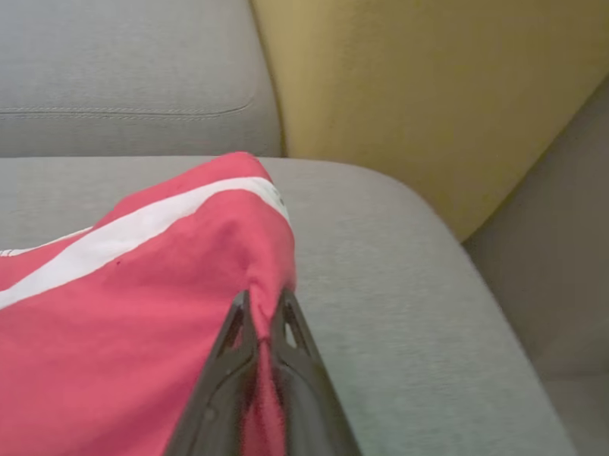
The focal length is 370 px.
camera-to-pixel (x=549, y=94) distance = 40.7 centimetres.
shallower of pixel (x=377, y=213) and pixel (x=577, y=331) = Pixel (x=377, y=213).
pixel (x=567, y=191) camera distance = 48.0 centimetres.
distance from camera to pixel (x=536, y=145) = 45.9 centimetres.
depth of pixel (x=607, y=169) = 44.0 centimetres.
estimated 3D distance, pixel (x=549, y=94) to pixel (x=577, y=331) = 29.3 centimetres.
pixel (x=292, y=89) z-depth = 45.9 centimetres.
